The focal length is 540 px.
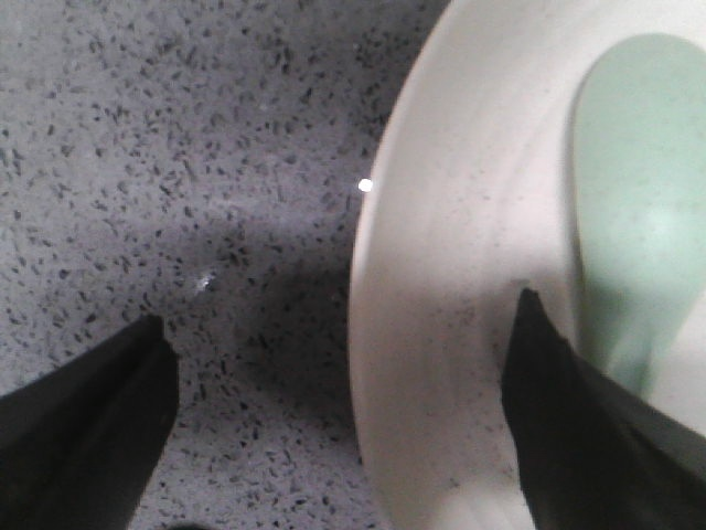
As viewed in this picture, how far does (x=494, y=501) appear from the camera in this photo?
133 millimetres

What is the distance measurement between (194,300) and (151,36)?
66 mm

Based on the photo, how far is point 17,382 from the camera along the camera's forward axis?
0.464ft

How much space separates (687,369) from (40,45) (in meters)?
0.177

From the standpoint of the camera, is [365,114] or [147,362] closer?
[147,362]

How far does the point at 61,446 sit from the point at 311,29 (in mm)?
102

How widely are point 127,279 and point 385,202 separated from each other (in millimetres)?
72

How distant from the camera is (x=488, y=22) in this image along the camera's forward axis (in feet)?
0.352

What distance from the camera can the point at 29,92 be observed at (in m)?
0.136

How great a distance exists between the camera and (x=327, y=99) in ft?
0.435

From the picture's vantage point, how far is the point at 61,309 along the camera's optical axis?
0.140 m

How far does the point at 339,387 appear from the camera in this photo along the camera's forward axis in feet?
0.451

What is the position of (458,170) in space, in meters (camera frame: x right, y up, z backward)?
(0.023, 0.015, -0.118)

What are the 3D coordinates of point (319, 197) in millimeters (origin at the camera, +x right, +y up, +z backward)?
(-9, 11, -134)

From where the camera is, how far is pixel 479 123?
0.117m

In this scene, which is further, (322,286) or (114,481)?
(322,286)

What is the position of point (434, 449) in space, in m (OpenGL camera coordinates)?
(0.019, -0.049, -0.127)

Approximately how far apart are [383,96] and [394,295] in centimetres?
4.9

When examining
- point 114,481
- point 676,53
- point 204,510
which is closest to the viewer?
point 114,481

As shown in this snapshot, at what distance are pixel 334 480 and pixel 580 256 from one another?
83mm

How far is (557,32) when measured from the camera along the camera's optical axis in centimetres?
11.7

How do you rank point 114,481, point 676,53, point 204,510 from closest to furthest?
point 114,481 → point 676,53 → point 204,510
